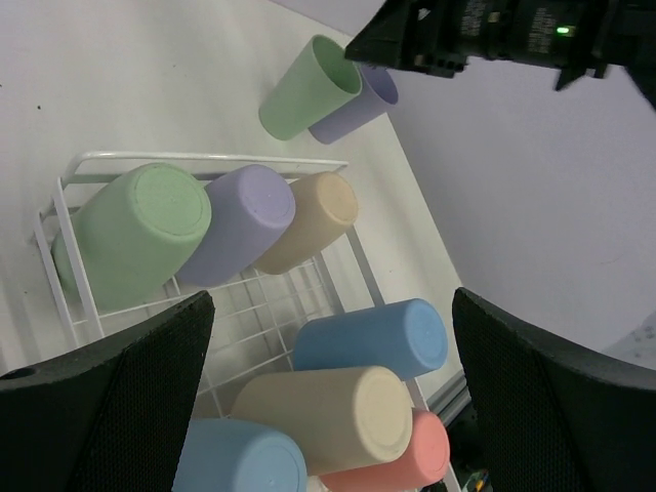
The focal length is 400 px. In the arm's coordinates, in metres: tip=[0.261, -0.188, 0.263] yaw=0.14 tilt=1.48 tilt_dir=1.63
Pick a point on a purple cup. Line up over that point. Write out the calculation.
Purple cup: pixel (251, 199)
Going straight down, the gripper lands at: (114, 403)
Offset right in the image: about 0.013 m
Offset up in the image: about 0.113 m
Image right, in the arm's axes = (cos(yaw), sin(yaw)) = (cos(0.14), sin(0.14)) = (0.990, 0.140)
Image up, in the arm's axes = (-sin(yaw), cos(yaw)) = (-0.140, 0.990)
Move = offset right * image right + offset up * image up = 0.013 * (0.990, 0.140) + 0.113 * (-0.140, 0.990) = (-0.003, 0.114) m
New position = tip + move = (0.261, -0.188) + (-0.003, 0.114) = (0.258, -0.074) m
Length of the move = sqrt((-0.003)^2 + 0.114^2) = 0.114 m
Lined up before moving (within 0.02 m)? 0.114 >= 0.02, so no
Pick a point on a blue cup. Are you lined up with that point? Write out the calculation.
Blue cup: pixel (400, 337)
Going straight down, the gripper lands at: (114, 403)
Offset right in the image: about 0.152 m
Offset up in the image: about 0.045 m
Image right, in the arm's axes = (cos(yaw), sin(yaw)) = (cos(0.14), sin(0.14)) = (0.990, 0.140)
Image up, in the arm's axes = (-sin(yaw), cos(yaw)) = (-0.140, 0.990)
Move = offset right * image right + offset up * image up = 0.152 * (0.990, 0.140) + 0.045 * (-0.140, 0.990) = (0.144, 0.066) m
New position = tip + move = (0.261, -0.188) + (0.144, 0.066) = (0.405, -0.122) m
Length of the move = sqrt(0.144^2 + 0.066^2) = 0.158 m
Lined up (within 0.02 m)? 0.158 >= 0.02, so no
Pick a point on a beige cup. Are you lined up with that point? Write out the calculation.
Beige cup: pixel (346, 417)
Going straight down, the gripper lands at: (114, 403)
Offset right in the image: about 0.094 m
Offset up in the image: about -0.020 m
Image right, in the arm's axes = (cos(yaw), sin(yaw)) = (cos(0.14), sin(0.14)) = (0.990, 0.140)
Image up, in the arm's axes = (-sin(yaw), cos(yaw)) = (-0.140, 0.990)
Move = offset right * image right + offset up * image up = 0.094 * (0.990, 0.140) + (-0.020) * (-0.140, 0.990) = (0.096, -0.007) m
New position = tip + move = (0.261, -0.188) + (0.096, -0.007) = (0.357, -0.195) m
Length of the move = sqrt(0.096^2 + (-0.007)^2) = 0.096 m
Lined up (within 0.02 m)? 0.096 >= 0.02, so no
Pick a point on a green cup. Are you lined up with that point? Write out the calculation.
Green cup: pixel (322, 81)
Going straight down, the gripper lands at: (114, 403)
Offset right in the image: about 0.094 m
Offset up in the image: about 0.350 m
Image right, in the arm's axes = (cos(yaw), sin(yaw)) = (cos(0.14), sin(0.14)) = (0.990, 0.140)
Image up, in the arm's axes = (-sin(yaw), cos(yaw)) = (-0.140, 0.990)
Move = offset right * image right + offset up * image up = 0.094 * (0.990, 0.140) + 0.350 * (-0.140, 0.990) = (0.044, 0.360) m
New position = tip + move = (0.261, -0.188) + (0.044, 0.360) = (0.305, 0.172) m
Length of the move = sqrt(0.044^2 + 0.360^2) = 0.363 m
Lined up (within 0.02 m)? 0.363 >= 0.02, so no
